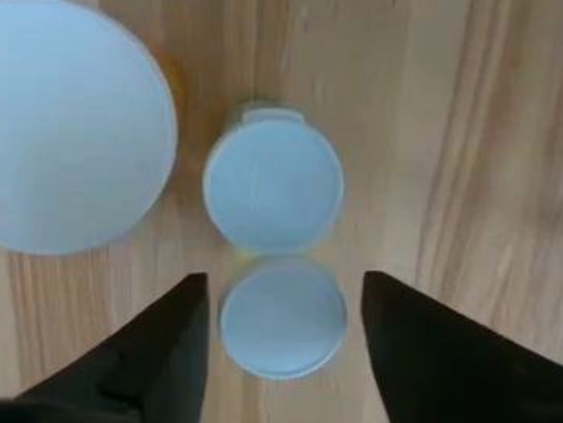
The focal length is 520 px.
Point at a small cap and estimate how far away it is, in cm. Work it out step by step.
Location: (283, 323)
Opposite edges: (220, 318), (347, 318)
Size in pixels = 347 − 220 = 127 px
Actual size ≈ 2.6 cm
Depth = focal length × actual size ÷ size in pixels = 520 × 2.6 ÷ 127 = 10.6 cm
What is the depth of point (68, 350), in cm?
17.3
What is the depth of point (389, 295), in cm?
9.2
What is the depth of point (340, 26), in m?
0.147
